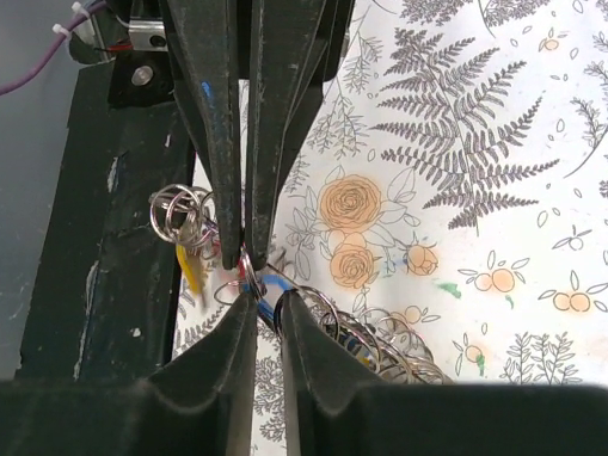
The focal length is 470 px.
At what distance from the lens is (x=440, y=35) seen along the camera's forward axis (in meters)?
0.328

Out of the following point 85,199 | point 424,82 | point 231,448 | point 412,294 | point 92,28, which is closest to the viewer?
point 231,448

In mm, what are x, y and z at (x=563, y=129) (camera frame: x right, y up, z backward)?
(149, 57, -281)

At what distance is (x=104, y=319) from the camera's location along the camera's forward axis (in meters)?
0.315

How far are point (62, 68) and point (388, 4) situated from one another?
302 mm

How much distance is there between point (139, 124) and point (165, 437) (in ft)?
1.213

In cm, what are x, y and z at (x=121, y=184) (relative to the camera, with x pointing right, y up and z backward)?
(-14.2, 3.4, -35.7)

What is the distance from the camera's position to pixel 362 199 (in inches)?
11.71

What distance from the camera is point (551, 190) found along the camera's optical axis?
0.269 meters

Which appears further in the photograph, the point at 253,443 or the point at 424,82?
the point at 424,82

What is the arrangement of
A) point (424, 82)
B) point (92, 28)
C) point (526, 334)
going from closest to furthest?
point (526, 334) → point (424, 82) → point (92, 28)

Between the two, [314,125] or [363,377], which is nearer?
[363,377]

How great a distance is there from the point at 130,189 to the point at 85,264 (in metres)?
0.066

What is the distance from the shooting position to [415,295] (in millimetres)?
266

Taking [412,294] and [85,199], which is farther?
[85,199]

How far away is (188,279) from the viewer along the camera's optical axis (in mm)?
294

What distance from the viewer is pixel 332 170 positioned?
0.311 m

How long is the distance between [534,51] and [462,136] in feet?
0.237

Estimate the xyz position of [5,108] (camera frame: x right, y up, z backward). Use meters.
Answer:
(-0.288, 0.116, -0.435)

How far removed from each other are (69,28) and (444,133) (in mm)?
373

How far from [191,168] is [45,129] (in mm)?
165

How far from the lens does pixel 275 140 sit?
0.125 meters

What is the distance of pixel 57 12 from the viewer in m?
0.469
